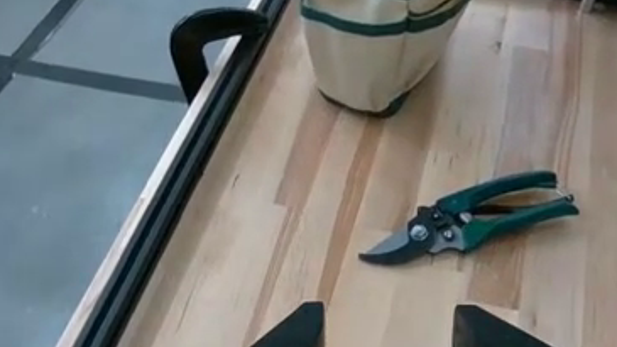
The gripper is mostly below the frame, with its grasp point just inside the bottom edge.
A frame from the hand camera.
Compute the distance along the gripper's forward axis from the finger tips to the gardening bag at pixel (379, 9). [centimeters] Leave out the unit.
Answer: 33.8
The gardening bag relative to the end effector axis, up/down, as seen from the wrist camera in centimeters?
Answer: 8.0 up
